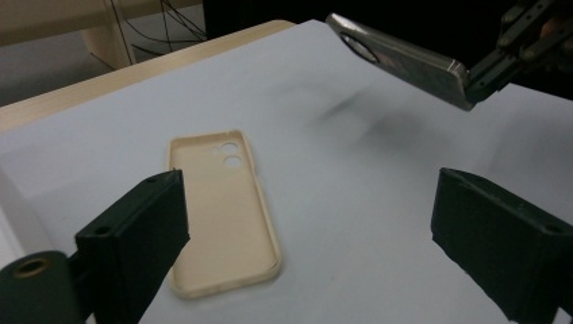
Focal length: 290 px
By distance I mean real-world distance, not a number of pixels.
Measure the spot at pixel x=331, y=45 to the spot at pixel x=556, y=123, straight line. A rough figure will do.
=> Around 354 mm.
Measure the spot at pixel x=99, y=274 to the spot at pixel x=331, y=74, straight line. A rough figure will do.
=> Around 439 mm.
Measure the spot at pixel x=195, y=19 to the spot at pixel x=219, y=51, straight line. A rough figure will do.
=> Around 1549 mm.
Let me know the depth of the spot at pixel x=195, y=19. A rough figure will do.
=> Around 1845 mm.
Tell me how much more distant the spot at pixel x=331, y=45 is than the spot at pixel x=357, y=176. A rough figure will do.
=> Around 238 mm.
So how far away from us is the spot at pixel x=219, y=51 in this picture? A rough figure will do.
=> Around 539 mm.
